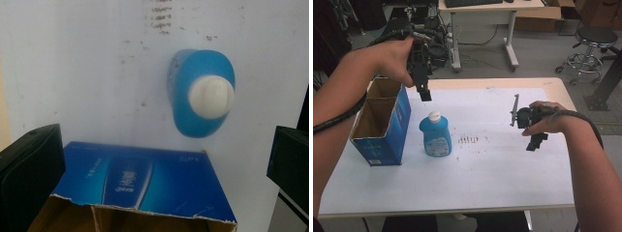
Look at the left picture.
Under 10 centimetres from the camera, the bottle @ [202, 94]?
No.

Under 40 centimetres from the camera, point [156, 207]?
Yes.

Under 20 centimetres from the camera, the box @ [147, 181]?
No.

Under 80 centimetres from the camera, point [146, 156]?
Yes.

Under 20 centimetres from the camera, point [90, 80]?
No.

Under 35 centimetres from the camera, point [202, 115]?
Yes.

